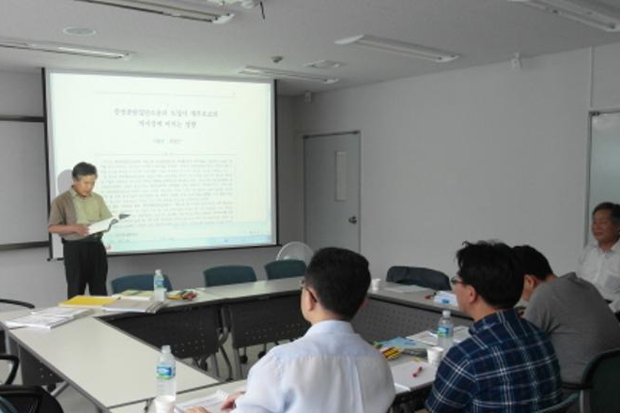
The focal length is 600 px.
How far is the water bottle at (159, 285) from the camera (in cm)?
402.1
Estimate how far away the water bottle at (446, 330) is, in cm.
299.1
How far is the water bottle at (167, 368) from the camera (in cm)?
228.1
